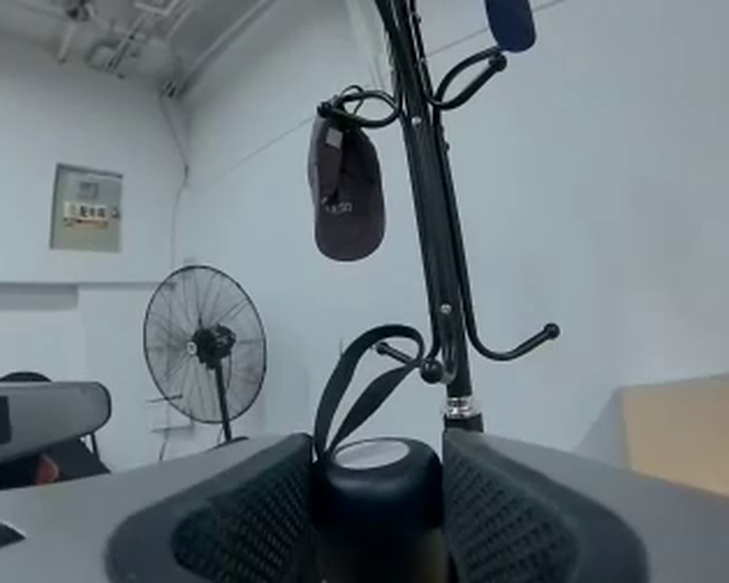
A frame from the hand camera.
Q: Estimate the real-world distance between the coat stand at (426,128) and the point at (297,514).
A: 452 mm
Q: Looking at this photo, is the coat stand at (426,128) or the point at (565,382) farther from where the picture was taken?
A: the point at (565,382)
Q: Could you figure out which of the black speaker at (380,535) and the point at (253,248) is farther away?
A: the point at (253,248)
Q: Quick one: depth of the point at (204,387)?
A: 1760 mm
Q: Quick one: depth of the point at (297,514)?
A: 100 mm
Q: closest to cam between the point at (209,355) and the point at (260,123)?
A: the point at (209,355)
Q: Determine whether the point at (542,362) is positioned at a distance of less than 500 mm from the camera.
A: nope
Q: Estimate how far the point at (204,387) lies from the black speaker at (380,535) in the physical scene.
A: 1917 mm
